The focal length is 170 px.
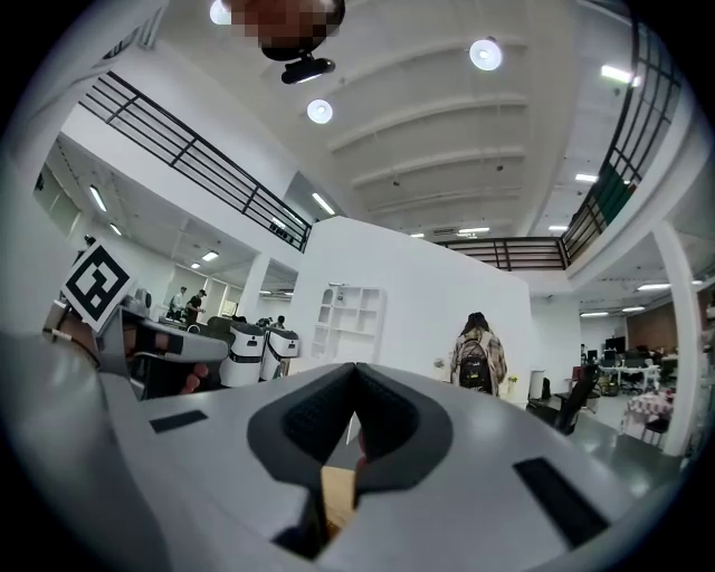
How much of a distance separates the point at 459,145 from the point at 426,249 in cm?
374.4

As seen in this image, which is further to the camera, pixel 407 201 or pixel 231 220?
pixel 407 201

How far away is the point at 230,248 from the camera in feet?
10.78

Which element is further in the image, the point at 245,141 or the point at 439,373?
the point at 245,141

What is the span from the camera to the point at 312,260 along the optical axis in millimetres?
3444

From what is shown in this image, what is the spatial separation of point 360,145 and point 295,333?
5.10 meters

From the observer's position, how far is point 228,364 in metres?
1.66

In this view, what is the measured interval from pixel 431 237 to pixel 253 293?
6.39 m

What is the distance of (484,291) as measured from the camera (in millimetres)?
1768

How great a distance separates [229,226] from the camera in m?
2.33

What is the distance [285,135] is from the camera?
305.2cm

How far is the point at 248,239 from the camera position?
2.64 metres

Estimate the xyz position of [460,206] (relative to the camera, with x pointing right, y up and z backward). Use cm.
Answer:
(355.0, 265.2, -499.4)

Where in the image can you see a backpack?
(477, 358)

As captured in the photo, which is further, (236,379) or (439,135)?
(439,135)

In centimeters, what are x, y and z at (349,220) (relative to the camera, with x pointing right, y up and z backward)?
(-17.7, 127.8, -333.0)

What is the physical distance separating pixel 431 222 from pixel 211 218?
22.249ft

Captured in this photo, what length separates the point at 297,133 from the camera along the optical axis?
328.4 centimetres
